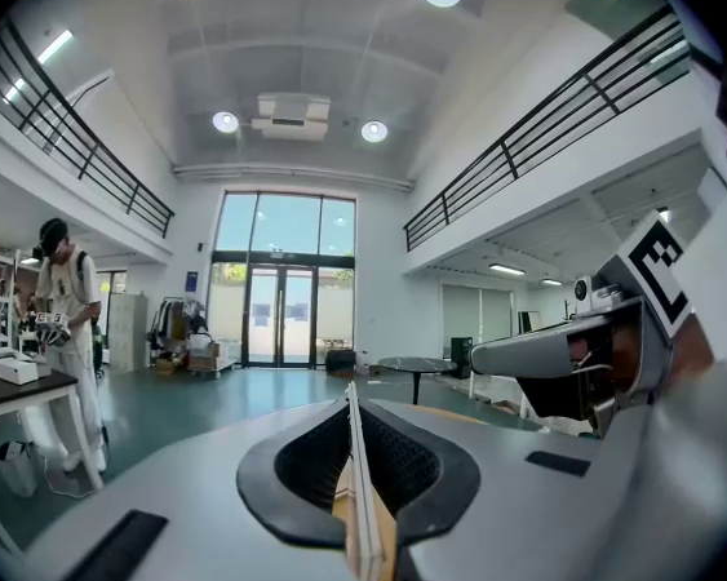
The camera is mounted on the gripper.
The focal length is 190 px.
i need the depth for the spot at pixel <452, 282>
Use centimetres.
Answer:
That's 499.9 centimetres.
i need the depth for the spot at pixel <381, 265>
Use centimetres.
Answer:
That's 450.0 centimetres.
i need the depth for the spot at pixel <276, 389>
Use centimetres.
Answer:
That's 264.1 centimetres.
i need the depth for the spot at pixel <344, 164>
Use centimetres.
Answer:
That's 435.7 centimetres.
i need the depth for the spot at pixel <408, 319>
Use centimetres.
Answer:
That's 447.5 centimetres.
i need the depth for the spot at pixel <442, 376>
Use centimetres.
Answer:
That's 413.2 centimetres.
